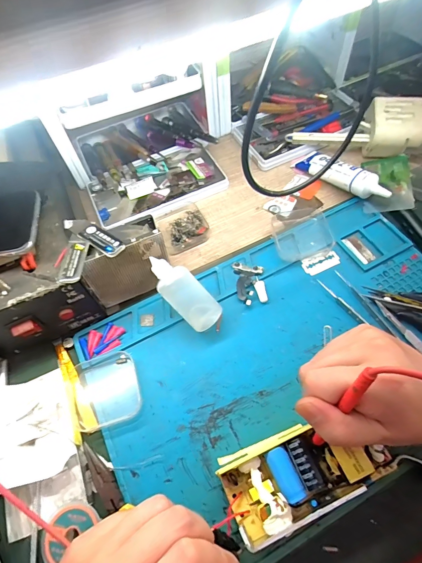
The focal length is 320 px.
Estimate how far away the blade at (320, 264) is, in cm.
35.7
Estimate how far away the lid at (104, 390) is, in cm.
30.3
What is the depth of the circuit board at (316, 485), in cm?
25.0
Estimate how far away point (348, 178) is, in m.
0.397
